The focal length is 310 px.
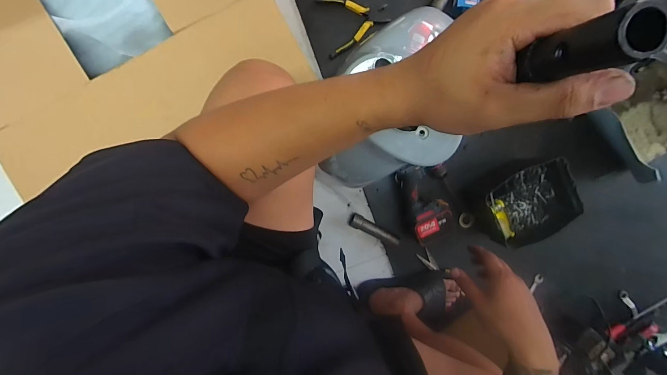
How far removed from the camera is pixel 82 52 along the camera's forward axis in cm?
60.6

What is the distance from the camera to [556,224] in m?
0.862

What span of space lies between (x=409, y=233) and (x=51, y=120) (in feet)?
2.797

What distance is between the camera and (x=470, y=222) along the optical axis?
95.1 cm

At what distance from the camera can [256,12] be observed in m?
0.580

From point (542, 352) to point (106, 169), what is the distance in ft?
1.757

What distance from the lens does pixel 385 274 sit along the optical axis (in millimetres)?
940

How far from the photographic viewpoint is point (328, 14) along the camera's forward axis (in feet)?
2.758

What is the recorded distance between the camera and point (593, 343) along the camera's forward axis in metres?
0.902

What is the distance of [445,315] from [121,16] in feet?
3.386

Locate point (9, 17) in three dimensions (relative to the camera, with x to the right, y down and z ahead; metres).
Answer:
(-0.588, -0.308, 0.570)

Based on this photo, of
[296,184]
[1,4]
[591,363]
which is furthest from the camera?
[591,363]

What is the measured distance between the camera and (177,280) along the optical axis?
0.203 m

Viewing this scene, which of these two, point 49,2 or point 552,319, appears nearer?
point 49,2

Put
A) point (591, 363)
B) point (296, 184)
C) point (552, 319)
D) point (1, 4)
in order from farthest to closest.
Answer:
point (552, 319) > point (591, 363) > point (1, 4) > point (296, 184)

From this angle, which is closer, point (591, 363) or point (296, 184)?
point (296, 184)

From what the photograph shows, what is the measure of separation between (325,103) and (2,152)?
2.175ft

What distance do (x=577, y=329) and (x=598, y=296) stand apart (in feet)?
0.624

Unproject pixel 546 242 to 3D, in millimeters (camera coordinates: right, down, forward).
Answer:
(675, 174, 998)

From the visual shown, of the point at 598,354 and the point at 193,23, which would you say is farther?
the point at 598,354

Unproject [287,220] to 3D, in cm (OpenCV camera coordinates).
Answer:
(-6.7, 4.8, 45.2)

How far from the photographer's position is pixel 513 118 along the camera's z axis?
0.187m

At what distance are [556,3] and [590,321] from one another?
1157 mm
